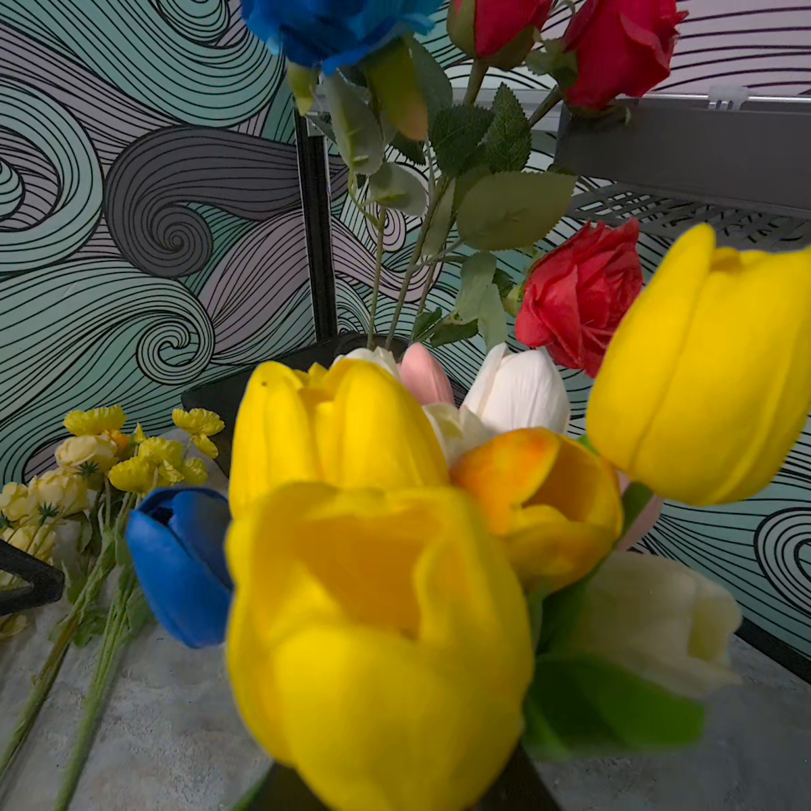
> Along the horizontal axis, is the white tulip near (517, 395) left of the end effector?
no
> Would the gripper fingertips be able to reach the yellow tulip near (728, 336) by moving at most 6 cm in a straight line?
no
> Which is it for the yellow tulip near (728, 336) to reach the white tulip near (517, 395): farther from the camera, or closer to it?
farther
